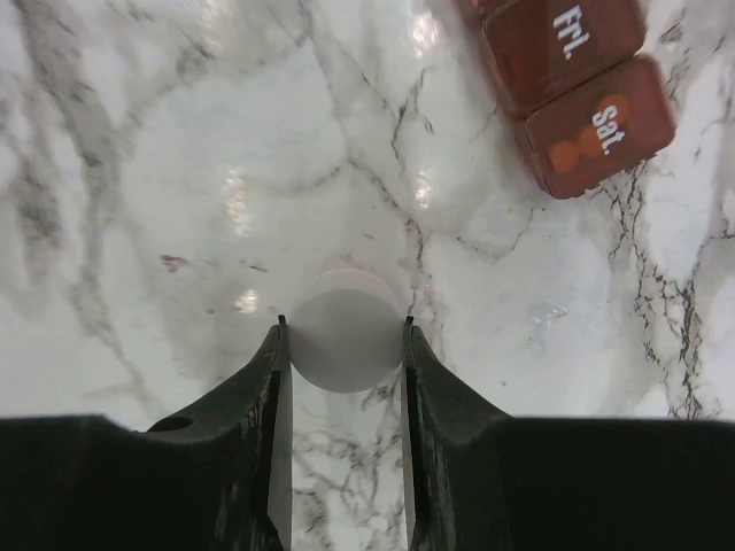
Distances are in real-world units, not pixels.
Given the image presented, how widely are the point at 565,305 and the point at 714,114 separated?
0.263 ft

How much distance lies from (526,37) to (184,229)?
125 millimetres

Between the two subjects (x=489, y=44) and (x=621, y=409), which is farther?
(x=621, y=409)

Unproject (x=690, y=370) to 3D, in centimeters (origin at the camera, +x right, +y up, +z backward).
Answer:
(13.1, -3.8, -18.2)

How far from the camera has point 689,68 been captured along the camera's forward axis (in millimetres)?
144

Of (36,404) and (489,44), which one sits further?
(36,404)

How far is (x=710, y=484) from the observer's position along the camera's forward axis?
0.031 meters

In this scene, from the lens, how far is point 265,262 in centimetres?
16.5

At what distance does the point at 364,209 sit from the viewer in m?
0.159

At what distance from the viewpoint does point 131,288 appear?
0.168m

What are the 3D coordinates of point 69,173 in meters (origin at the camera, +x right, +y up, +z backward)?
(-0.104, 0.036, -0.154)

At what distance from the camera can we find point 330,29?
0.457ft

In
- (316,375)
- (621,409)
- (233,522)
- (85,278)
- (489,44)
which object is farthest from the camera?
(621,409)

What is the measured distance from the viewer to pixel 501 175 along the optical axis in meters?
0.155

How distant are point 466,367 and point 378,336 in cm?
5.5

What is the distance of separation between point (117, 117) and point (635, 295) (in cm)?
19.6

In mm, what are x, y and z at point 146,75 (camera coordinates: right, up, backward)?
(-72, 65, -143)

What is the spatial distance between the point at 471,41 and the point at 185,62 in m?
0.091

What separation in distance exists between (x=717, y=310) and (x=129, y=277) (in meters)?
0.225

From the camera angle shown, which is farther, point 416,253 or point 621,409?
point 621,409

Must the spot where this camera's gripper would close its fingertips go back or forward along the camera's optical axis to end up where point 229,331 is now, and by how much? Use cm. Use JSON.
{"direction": "forward", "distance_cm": 2.6}

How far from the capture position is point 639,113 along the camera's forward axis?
12.6 centimetres

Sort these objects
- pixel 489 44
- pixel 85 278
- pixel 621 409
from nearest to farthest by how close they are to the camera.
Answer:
pixel 489 44, pixel 85 278, pixel 621 409

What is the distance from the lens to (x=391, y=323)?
143 mm

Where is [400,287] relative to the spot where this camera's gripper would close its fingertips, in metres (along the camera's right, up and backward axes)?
(0.017, 0.016, -0.020)

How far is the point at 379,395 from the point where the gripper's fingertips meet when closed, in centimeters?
4.7

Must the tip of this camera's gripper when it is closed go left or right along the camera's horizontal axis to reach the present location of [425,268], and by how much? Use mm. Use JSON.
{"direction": "right", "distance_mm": 26}
